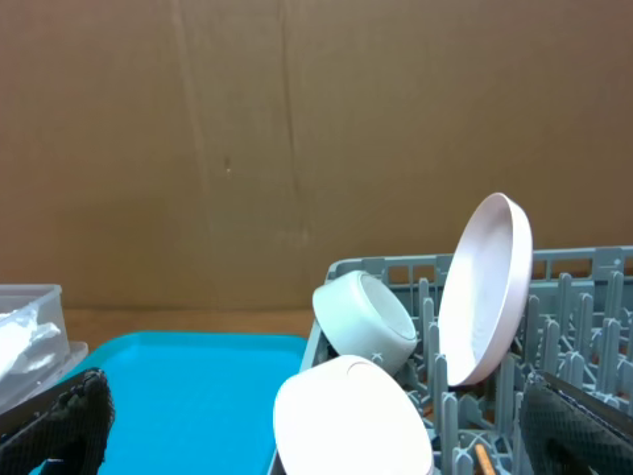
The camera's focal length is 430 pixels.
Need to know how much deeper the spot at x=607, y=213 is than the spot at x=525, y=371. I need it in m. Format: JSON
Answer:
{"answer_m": 0.101}
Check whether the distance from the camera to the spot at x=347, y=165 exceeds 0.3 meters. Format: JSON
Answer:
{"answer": true}
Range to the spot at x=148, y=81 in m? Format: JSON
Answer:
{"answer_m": 0.612}
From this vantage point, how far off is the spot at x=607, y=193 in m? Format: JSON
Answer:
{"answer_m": 0.545}
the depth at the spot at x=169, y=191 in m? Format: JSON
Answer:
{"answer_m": 0.661}
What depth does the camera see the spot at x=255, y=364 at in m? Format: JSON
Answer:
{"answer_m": 0.537}
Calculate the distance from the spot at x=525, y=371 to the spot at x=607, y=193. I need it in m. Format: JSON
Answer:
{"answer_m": 0.266}
